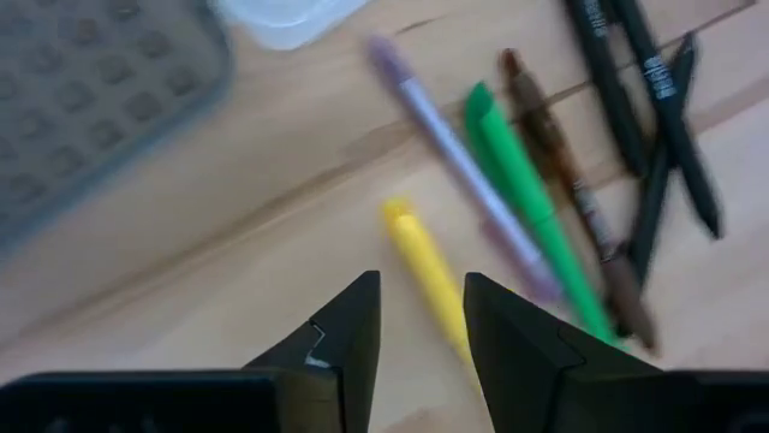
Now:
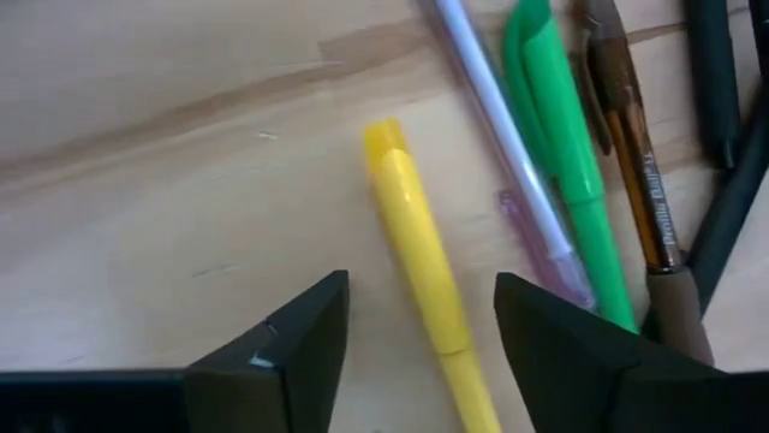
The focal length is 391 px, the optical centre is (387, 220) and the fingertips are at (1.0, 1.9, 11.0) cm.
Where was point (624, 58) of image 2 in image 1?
[546, 118]
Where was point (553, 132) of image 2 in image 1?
[509, 177]
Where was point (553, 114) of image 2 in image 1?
[506, 165]
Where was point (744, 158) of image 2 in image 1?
[656, 165]
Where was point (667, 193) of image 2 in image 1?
[602, 203]
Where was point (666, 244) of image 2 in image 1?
[601, 243]
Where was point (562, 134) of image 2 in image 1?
[516, 176]
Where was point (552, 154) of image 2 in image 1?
[512, 191]
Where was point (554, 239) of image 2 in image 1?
[525, 251]
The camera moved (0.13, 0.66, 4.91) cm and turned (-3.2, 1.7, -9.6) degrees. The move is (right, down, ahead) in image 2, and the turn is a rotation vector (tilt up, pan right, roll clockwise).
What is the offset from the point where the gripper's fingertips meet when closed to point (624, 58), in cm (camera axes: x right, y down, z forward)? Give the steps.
In image 1: (546, 118)
Lens distortion: small
Corrected for the turn = (546, 118) rotated by (3.2, -1.7, 9.6) degrees = (551, 123)
Parallax in x = 551 - 624 = -73 px
Pixels from centre = 551 - 387 = 164 px
Depth = (focal length * move right - pixels from centre * move ahead) / parallax = (391 * 0.13 - 164 * 4.91) / (-73) = (50.83 - 805.24) / (-73) = -754.41 / (-73) = 10.3 cm
Right of the camera = (x - centre x) * depth / focal length = (624 - 387) * 10.3 / 391 = 6.2 cm
Down from the camera = (y - centre y) * depth / focal length = (58 - 220) * 10.3 / 391 = -4.3 cm
Offset = (right, down, depth) - fingertips = (6.2, -4.3, 10.3) - (1.0, 1.9, 11.0) = (5.2, -6.2, -0.7) cm
Between the fingers? no
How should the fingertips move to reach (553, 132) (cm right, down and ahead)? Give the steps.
In image 1: (509, 177)
Lens distortion: small
Corrected for the turn = (509, 177) rotated by (3.2, -1.7, 9.6) degrees = (504, 175)
Parallax in x = 504 - 553 = -49 px
Pixels from centre = 504 - 387 = 117 px
Depth = (focal length * move right - pixels from centre * move ahead) / parallax = (391 * 0.13 - 117 * 4.91) / (-49) = (50.83 - 574.47) / (-49) = -523.64 / (-49) = 10.7 cm
Right of the camera = (x - centre x) * depth / focal length = (553 - 387) * 10.7 / 391 = 4.5 cm
Down from the camera = (y - centre y) * depth / focal length = (132 - 220) * 10.7 / 391 = -2.4 cm
Offset = (right, down, depth) - fingertips = (4.5, -2.4, 10.7) - (1.0, 1.9, 11.0) = (3.5, -4.3, -0.3) cm
Between the fingers? no
